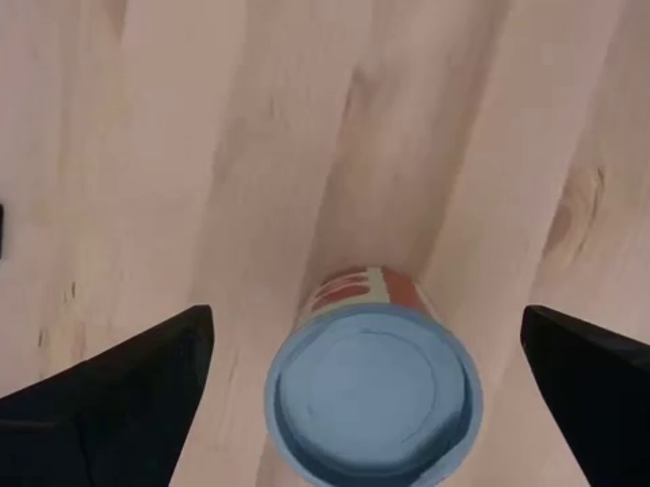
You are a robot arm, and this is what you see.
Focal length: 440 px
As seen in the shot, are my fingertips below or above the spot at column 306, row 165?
In the shot, the fingertips are below the spot at column 306, row 165.

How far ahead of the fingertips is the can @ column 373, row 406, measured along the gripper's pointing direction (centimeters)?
Around 1.0 centimeters forward.

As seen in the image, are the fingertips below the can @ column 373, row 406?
No.

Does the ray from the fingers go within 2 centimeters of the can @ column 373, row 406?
no

